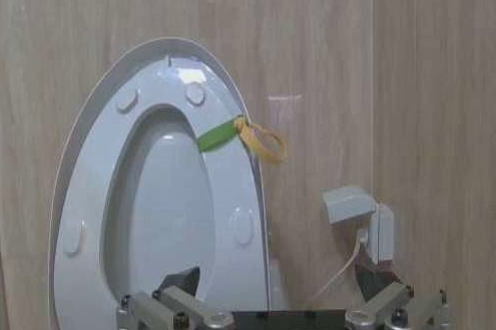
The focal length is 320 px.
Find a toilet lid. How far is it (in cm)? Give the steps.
Location: (146, 207)
Opposite edges: (52, 206), (261, 192)
Size in the image = √((261 - 52)² + (206 - 192)²) = 209 px
Real size ≈ 36.4 cm
Distance from the camera = focal length · real size / size in the image = 320 · 36.4 / 209 = 55.7 cm
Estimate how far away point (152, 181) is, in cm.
60.6
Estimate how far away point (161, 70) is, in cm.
59.9
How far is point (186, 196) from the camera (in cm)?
60.3
